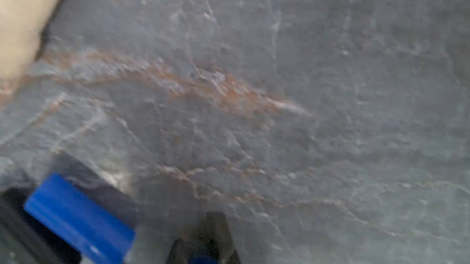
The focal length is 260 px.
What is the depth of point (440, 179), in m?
0.093
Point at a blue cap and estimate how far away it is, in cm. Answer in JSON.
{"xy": [57, 205], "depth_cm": 8.1}
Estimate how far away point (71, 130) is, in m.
0.088
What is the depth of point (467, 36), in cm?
8.4
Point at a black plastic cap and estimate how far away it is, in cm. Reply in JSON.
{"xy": [41, 253], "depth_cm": 8.4}
